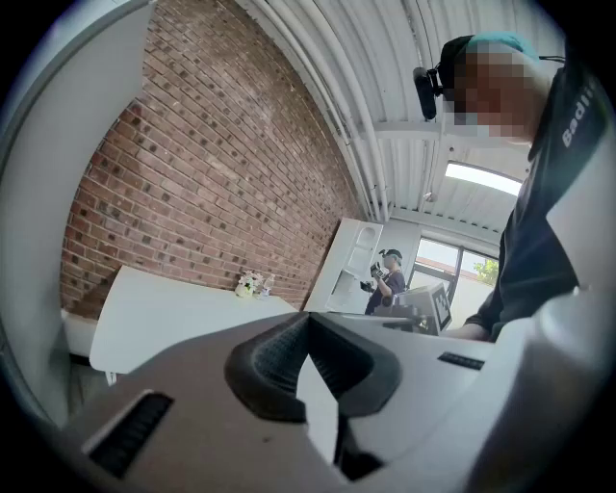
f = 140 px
- How far from the camera would you say the brick wall at pixel <192, 173> is? (in inches)
- The scene depth at the brick wall at pixel <192, 173> is 23.9 in.
- Estimate depth: point <271, 209>. (in inches)
- Point <271, 209> is at a depth of 43.4 in.
- Give me the range from the camera to point <441, 264>. (in inches)
- Point <441, 264> lies at roughly 102.3 in from the camera.
- What's the z-distance of point <223, 288> from the camera? (in inches)
- The distance between the lens and point <223, 288> is 36.3 in.
